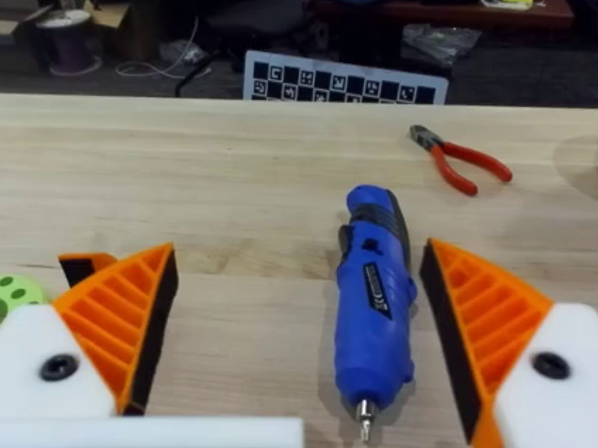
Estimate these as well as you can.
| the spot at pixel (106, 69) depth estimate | 305.9 cm |
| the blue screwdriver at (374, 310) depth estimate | 32.1 cm |
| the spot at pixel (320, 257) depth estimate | 42.6 cm |
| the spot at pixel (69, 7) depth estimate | 321.0 cm |
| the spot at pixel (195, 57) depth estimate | 321.0 cm |
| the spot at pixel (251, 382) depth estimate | 33.2 cm |
